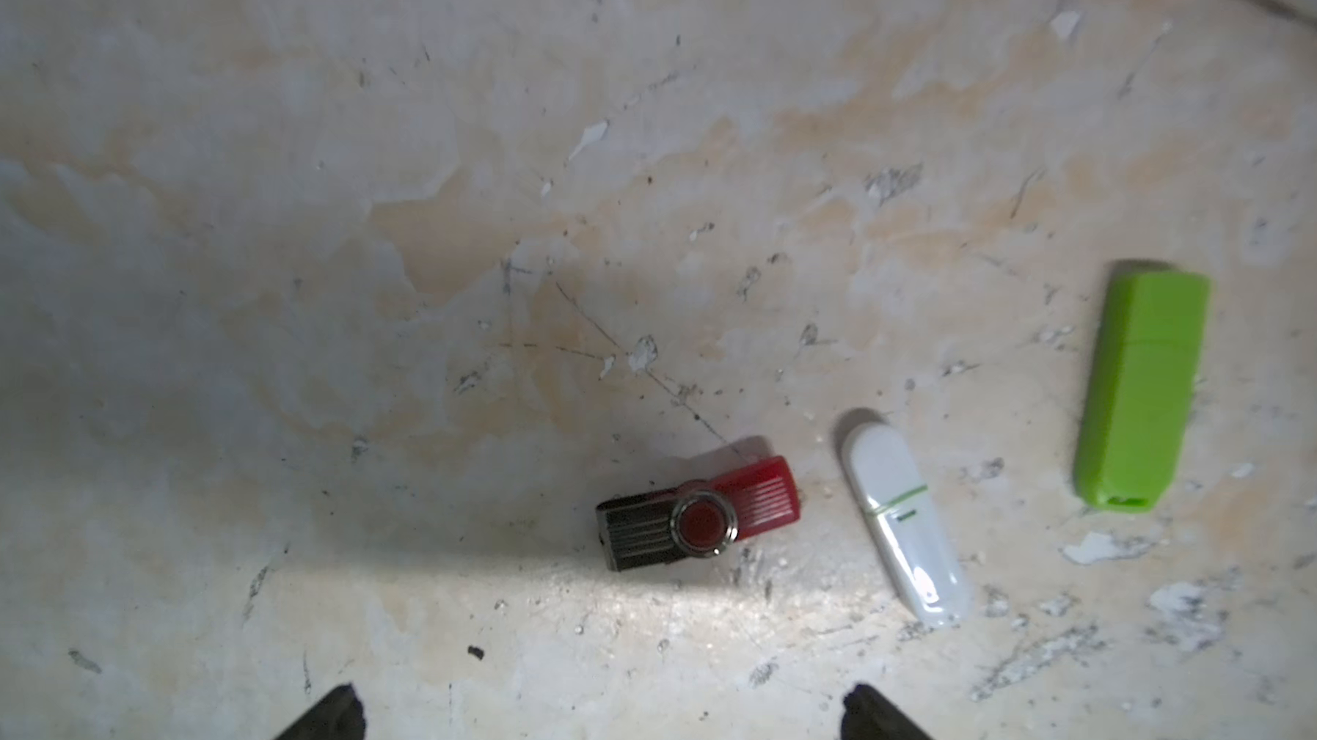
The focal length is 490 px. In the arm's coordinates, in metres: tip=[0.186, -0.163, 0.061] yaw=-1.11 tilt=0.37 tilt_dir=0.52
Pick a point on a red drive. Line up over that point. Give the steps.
Red drive: at (689, 521)
Spot straight below the gripper: (622, 588)
Error right in the image ≈ 0.018 m
Error up in the image ≈ 0.023 m
Image right, in the arm's axes = (cos(yaw), sin(yaw)) = (cos(-1.11), sin(-1.11)) = (0.445, -0.896)
Image up, in the arm's axes = (-sin(yaw), cos(yaw)) = (0.896, 0.445)
Move = error right × image right + error up × image up = 0.018 × (0.445, -0.896) + 0.023 × (0.896, 0.445) = (0.029, -0.006) m
Target = tip + move = (0.186, -0.163) + (0.029, -0.006) = (0.215, -0.169) m
Distance to move = √(0.029² + (-0.006)²) = 0.030 m
Lined up already (within 0.02 m)? 0.030 ≥ 0.02, so no
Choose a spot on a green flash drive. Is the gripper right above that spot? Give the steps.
Green flash drive: at (1154, 309)
Spot straight below the gripper: (622, 588)
Error right in the image ≈ 0.134 m
Error up in the image ≈ 0.075 m
Image right, in the arm's axes = (cos(yaw), sin(yaw)) = (cos(-1.11), sin(-1.11)) = (0.445, -0.896)
Image up, in the arm's axes = (-sin(yaw), cos(yaw)) = (0.896, 0.445)
Move = error right × image right + error up × image up = 0.134 × (0.445, -0.896) + 0.075 × (0.896, 0.445) = (0.127, -0.087) m
Target = tip + move = (0.186, -0.163) + (0.127, -0.087) = (0.313, -0.250) m
Distance to move = √(0.127² + (-0.087)²) = 0.154 m
Lined up (within 0.02 m)? 0.154 ≥ 0.02, so no
